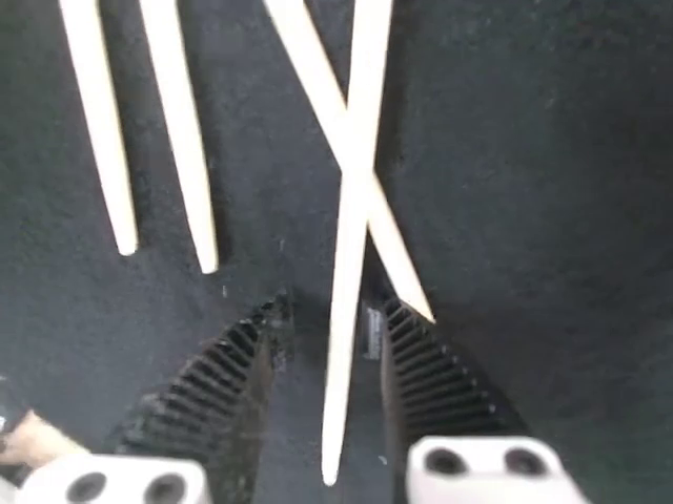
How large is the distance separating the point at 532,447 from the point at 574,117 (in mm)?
65

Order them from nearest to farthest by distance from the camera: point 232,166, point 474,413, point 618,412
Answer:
point 474,413, point 232,166, point 618,412

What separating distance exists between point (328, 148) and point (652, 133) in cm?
6.7

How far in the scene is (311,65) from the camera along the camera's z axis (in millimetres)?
97

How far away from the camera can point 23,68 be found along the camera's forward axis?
0.103 metres

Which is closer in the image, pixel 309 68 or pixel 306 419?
pixel 309 68

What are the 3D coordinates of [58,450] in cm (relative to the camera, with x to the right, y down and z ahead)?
(-9.6, 7.3, 16.9)

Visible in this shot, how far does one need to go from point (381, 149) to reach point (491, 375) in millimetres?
73

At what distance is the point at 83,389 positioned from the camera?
0.152m

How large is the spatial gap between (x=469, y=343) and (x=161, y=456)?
3.27 inches

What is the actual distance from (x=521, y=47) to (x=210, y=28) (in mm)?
61

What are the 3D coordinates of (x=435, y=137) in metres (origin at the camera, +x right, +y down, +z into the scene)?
(0.023, -0.023, 0.103)

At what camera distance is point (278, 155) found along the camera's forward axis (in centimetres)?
10.8

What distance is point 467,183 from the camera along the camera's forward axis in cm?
10.7

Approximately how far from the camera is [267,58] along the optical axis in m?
0.098

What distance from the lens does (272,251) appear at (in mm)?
121

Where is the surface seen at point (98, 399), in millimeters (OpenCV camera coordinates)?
(-74, 49, 154)

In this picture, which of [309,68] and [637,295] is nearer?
[309,68]

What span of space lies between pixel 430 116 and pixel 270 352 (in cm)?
6.5

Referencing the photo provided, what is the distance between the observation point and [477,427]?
0.281ft

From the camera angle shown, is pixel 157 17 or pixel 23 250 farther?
pixel 23 250

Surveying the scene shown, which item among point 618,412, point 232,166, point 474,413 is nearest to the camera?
point 474,413

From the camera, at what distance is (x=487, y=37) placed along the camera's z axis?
9.2cm
